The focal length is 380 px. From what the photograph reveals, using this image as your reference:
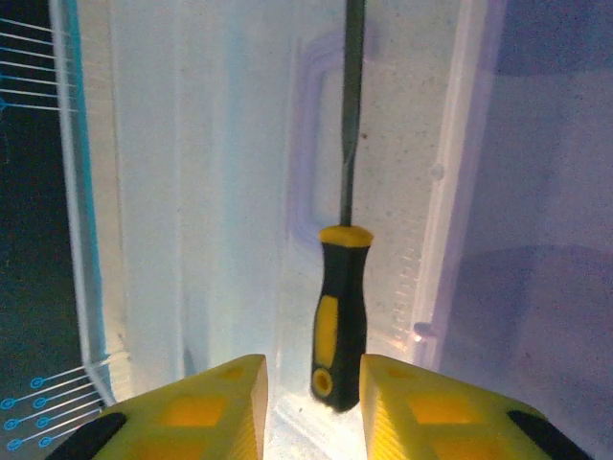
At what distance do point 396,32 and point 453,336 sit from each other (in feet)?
0.500

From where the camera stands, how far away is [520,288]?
6.19 inches

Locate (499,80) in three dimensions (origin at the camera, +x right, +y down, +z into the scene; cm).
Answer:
(7.9, -6.3, 15.3)

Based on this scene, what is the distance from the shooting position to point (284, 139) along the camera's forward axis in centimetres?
24.9

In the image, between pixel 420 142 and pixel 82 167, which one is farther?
pixel 82 167

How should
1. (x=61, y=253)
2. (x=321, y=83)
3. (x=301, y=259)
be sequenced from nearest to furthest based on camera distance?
(x=321, y=83), (x=301, y=259), (x=61, y=253)

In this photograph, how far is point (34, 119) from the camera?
0.550m

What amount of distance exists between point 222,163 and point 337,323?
0.221m

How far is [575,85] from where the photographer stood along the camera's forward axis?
0.441 feet

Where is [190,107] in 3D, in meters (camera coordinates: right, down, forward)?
(-0.104, -0.111, 0.328)

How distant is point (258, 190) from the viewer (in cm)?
27.6

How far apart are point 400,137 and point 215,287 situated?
0.722 ft

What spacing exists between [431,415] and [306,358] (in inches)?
7.84

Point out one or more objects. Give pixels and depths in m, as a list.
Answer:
- black-yellow screwdriver [335,307]: 0.116 m

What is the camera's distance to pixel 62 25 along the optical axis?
0.547m

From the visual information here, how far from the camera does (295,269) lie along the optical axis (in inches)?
10.21

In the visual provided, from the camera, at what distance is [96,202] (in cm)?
54.4

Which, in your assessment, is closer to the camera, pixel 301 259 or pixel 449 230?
pixel 449 230
